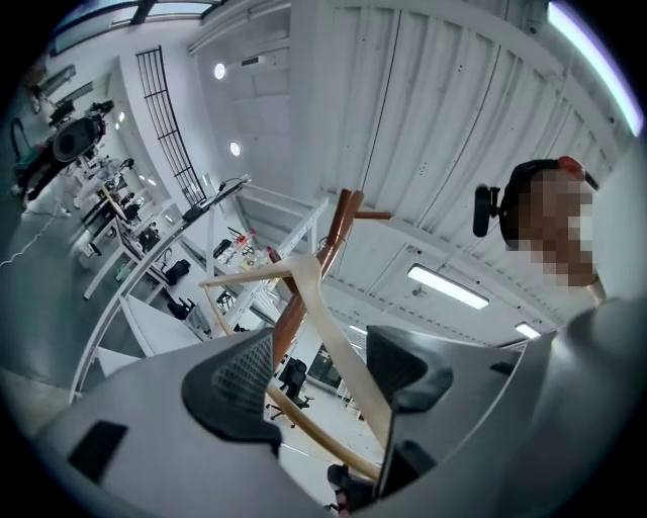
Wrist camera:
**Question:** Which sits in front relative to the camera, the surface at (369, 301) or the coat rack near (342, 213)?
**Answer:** coat rack near (342, 213)

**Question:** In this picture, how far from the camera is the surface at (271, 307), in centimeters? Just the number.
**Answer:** 65.2

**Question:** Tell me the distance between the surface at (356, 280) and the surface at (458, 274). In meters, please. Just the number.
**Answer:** 1.823

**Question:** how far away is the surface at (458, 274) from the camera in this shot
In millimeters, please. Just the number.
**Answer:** 1517

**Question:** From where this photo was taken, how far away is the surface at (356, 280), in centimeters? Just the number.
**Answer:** 301.7

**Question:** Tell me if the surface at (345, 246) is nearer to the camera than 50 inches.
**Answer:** no

